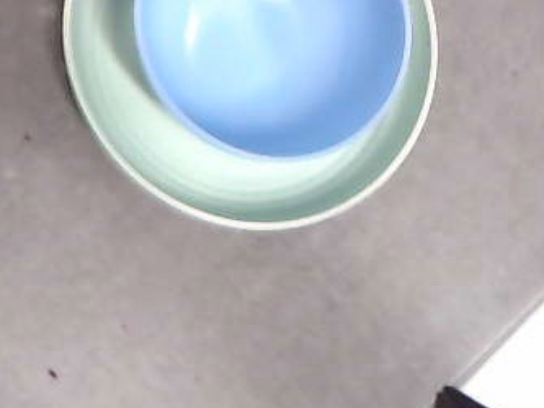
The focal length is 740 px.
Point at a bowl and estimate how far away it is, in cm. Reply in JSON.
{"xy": [272, 13], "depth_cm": 40.9}
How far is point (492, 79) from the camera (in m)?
0.437
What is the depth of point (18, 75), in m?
0.388
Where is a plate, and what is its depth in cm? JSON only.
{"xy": [136, 128], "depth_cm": 38.9}
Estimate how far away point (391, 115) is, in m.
0.414
